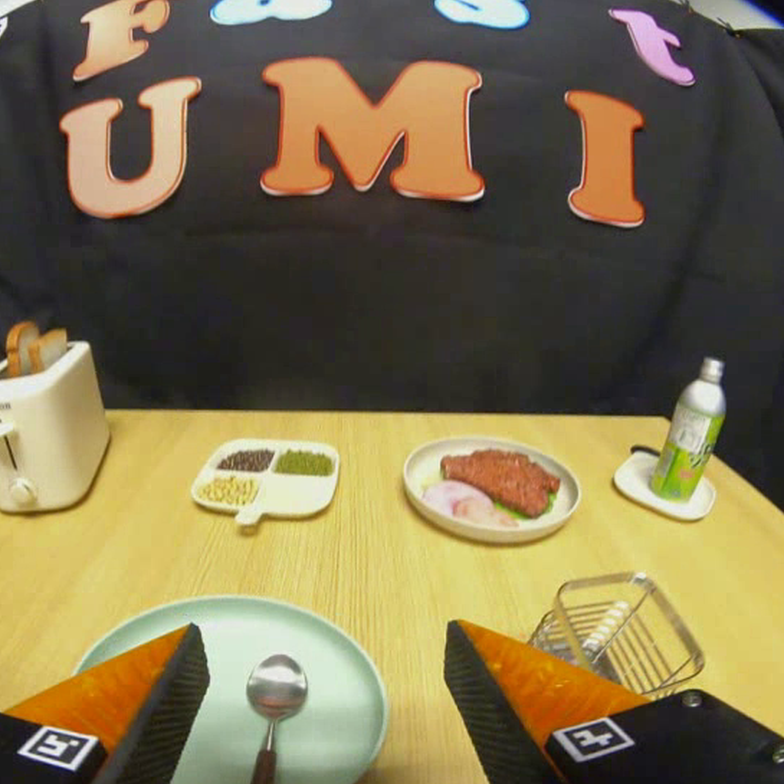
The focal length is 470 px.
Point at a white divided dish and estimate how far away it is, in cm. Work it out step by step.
Location: (265, 478)
Opposite edges: (195, 480), (337, 487)
Size in pixels = sqrt((337 - 195)**2 + (487 - 480)**2) = 142 px
True size ~ 16.3 cm
Distance = focal length * true size / size in pixels = 470 * 16.3 / 142 = 54.0 cm
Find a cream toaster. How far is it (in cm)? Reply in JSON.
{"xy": [33, 427], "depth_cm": 42.6}
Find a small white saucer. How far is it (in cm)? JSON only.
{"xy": [691, 509], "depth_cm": 42.4}
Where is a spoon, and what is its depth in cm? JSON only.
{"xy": [263, 751], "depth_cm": 21.8}
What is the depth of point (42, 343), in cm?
47.4
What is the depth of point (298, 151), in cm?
63.4
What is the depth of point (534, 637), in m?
0.246
